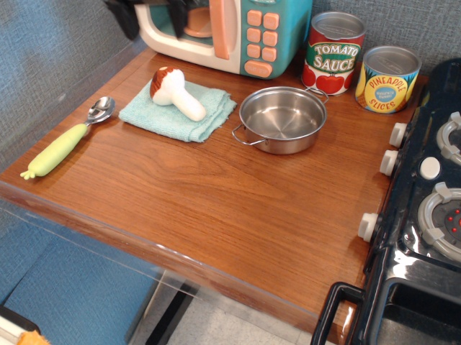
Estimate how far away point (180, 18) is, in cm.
46.6
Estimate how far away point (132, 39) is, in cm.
49.8
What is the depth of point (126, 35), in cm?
49.5
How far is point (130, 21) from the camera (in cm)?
48.9
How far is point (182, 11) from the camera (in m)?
0.461
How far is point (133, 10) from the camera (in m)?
0.497
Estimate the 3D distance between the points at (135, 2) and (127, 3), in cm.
0.9
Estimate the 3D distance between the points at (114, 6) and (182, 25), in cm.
7.4
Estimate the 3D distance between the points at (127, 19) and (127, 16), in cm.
0.4
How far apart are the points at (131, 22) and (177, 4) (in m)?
0.068
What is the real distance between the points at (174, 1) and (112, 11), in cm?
7.3
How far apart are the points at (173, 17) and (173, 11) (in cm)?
0.8
